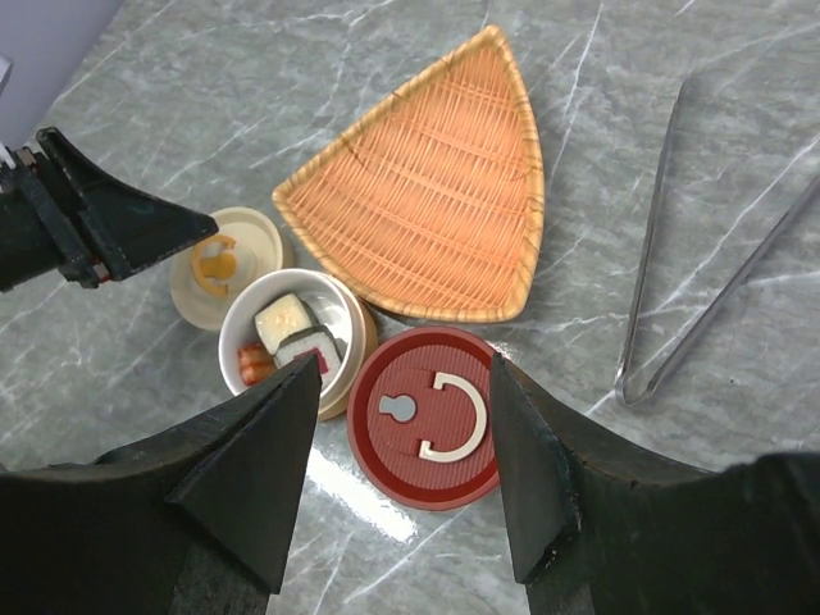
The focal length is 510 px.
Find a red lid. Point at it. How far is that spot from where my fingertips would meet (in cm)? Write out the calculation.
Where the fingertips would meet: pixel (401, 367), depth ≈ 14.9 cm
Red lid: pixel (429, 417), depth ≈ 31.9 cm
Ahead = object depth − fingertip depth = 31.9 − 14.9 = 17.0 cm
Right of the fingertips ≈ 1.2 cm
Down from the fingertips ≈ 5.3 cm
Straight-line distance = √(ahead² + right² + down²) = √(17.0² + 1.2² + 5.3²) = 17.8 cm
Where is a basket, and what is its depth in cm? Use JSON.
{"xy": [429, 212], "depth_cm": 42.1}
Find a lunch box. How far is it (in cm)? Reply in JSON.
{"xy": [237, 336], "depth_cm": 39.1}
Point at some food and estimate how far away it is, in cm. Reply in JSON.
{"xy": [295, 331], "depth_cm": 38.7}
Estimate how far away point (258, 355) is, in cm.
39.0
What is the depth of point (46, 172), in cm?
31.7
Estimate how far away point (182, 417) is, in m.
0.439
